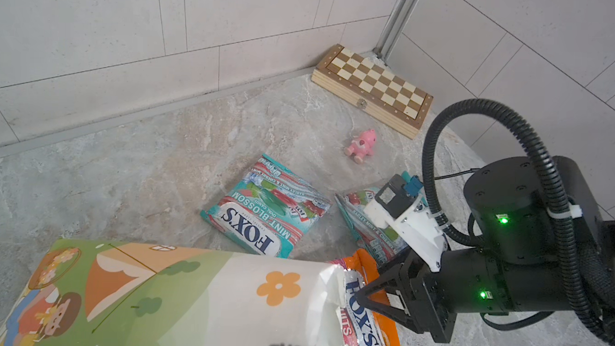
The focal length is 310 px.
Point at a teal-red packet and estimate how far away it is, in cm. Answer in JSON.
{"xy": [268, 210], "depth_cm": 44.5}
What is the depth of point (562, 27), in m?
0.53
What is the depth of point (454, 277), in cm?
27.6
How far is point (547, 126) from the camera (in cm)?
58.9
